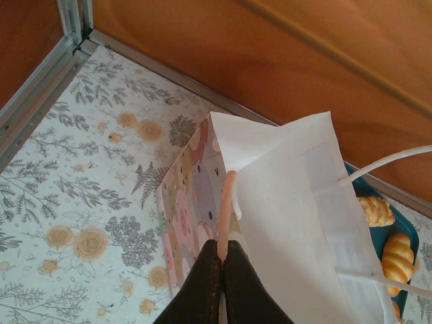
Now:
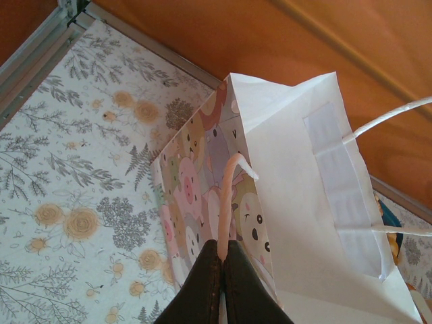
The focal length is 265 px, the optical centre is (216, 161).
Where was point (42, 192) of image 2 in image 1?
[53, 214]
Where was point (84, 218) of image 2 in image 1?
[93, 238]
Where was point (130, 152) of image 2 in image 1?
[136, 171]
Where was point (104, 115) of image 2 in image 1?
[109, 137]
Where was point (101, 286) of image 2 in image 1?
[112, 305]
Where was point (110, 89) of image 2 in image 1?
[114, 111]
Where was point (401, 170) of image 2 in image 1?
[412, 173]
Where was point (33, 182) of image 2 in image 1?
[44, 205]
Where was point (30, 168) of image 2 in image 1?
[40, 192]
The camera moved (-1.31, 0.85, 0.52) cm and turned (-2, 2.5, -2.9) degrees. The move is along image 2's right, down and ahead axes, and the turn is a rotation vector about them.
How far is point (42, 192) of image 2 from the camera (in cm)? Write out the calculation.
In image 1: (53, 214)
Lens distortion: small
Corrected for the turn = (53, 214) rotated by (2, -2.5, 2.9) degrees = (35, 197)
Disparity in x = 35 - 42 = -7 px, too small to triangulate
Depth by eye ≈ 34.3 cm
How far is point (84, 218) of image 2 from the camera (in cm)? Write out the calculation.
In image 1: (93, 238)
Lens distortion: small
Corrected for the turn = (93, 238) rotated by (2, -2.5, 2.9) degrees = (76, 223)
Disparity in x = 76 - 84 = -8 px, too small to triangulate
Depth by eye ≈ 35.4 cm
